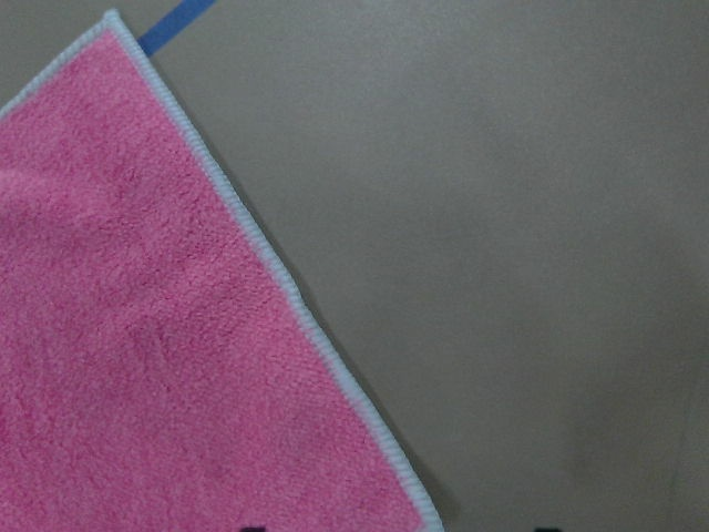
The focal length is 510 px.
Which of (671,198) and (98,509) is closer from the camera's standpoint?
(671,198)

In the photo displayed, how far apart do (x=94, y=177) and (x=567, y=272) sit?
18.8cm

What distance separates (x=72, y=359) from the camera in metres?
0.207

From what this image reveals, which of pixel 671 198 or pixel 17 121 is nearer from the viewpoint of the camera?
pixel 671 198

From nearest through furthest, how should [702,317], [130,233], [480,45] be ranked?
[702,317]
[480,45]
[130,233]

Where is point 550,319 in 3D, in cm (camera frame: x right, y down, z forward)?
(6.4, 1.8, 16.9)

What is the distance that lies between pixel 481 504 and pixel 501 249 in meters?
0.085

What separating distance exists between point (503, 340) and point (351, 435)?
0.204 ft

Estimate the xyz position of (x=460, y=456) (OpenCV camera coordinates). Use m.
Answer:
(0.036, 0.065, 0.172)

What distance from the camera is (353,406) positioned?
0.181m

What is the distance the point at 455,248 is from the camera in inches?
6.97

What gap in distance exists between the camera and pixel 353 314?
18.4 centimetres

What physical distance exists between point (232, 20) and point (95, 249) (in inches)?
4.25

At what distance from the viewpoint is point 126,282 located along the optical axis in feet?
0.673

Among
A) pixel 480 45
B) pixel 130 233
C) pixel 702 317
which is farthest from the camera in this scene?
pixel 130 233

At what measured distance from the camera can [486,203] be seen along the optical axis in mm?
176

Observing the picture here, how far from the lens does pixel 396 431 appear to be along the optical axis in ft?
0.583

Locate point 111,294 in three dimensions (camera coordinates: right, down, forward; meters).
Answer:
(-0.098, 0.012, 0.206)

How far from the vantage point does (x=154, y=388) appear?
19.9cm

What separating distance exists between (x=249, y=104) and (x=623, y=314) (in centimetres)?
15.3

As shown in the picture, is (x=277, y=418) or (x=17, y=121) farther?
(x=17, y=121)

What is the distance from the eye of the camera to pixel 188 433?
0.194 meters

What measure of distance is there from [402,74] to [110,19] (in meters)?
0.130
